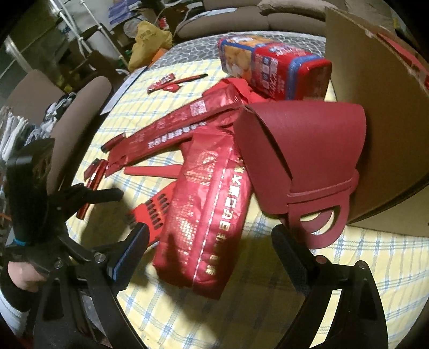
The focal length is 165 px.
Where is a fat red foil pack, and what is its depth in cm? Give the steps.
Location: (211, 204)
Edge pixels: (171, 198), (245, 217)
Size in pixels = sqrt((245 - 171)^2 + (217 - 198)^2) = 76 px
Actual size ≈ 7.5 cm
Distance from the camera = focal length * actual size / size in pixels = 165 * 7.5 / 76 = 16.3 cm
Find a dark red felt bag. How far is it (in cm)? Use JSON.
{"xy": [300, 150], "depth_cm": 9.4}
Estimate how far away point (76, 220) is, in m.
0.23
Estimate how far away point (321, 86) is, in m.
0.14
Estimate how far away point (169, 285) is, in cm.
14.3
